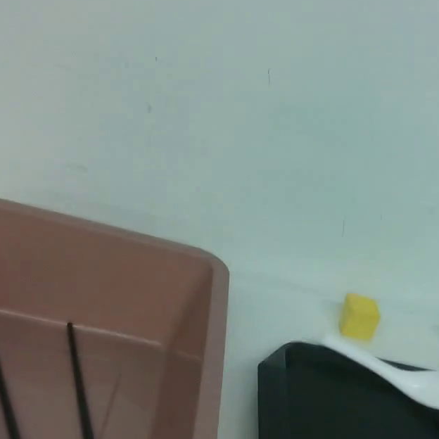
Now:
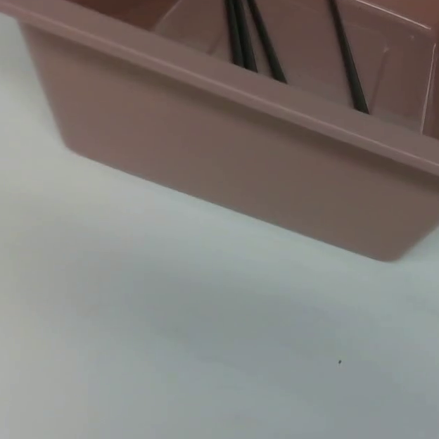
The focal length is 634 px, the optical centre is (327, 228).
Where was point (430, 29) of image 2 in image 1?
[160, 344]
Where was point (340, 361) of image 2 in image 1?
out of view
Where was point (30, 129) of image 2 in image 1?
out of view
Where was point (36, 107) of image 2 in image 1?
out of view
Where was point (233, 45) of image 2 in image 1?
out of view
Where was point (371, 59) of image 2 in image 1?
[105, 387]
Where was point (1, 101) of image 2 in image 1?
out of view
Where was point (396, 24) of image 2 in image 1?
[131, 344]
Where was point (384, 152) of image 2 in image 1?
out of view
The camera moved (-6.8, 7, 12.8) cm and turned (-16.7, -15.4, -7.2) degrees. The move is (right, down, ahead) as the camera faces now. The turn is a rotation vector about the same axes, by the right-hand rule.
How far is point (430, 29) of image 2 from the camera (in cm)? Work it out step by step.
In image 1: (160, 344)
Lens distortion: small
Without the rotation = (160, 344) rotated by (16.7, 15.4, 7.2) degrees = (334, 146)
Parallax in y = 146 − 29 = 117 px
Pixels from centre = 146 − 228 = -82 px
Depth = (focal length × move down − pixels from centre × move ahead) / parallax = (634 × 7 − (-82) × 12.8) / 117 = (4438 − (-1049.6)) / 117 = 5487.6 / 117 = 46.9 cm
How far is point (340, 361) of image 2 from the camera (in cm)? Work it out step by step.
In image 1: out of view, so can't triangulate
Estimated depth ≈ 25.8 cm
